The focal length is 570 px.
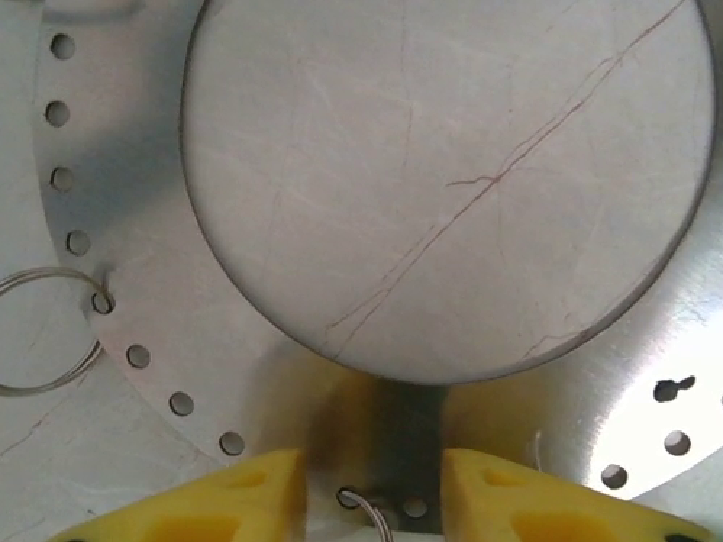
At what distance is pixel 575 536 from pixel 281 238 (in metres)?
0.063

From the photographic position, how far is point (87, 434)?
10.8cm

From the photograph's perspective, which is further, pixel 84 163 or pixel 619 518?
pixel 84 163

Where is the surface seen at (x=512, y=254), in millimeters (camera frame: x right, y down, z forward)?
(25, -3, 93)

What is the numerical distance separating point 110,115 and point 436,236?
0.200 feet

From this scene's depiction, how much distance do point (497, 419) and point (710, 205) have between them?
0.159ft

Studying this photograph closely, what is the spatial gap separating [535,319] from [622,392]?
0.061 feet

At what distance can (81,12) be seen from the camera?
98 mm

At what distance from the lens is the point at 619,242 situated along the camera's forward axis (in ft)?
0.297

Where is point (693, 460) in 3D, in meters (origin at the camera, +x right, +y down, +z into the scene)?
(0.055, 0.031, 0.093)

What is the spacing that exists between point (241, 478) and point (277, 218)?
0.042 meters

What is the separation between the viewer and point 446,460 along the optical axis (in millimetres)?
87

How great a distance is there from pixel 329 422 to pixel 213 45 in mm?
68

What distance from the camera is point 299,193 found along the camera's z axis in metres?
0.097

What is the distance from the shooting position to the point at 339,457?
101mm

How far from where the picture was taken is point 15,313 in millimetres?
107

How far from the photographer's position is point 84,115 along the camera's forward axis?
0.100 meters

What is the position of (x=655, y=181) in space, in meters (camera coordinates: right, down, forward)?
(0.047, -0.014, 0.089)

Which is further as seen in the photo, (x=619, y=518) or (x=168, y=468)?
(x=168, y=468)

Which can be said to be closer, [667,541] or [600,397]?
[667,541]

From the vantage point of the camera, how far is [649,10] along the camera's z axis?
86 millimetres
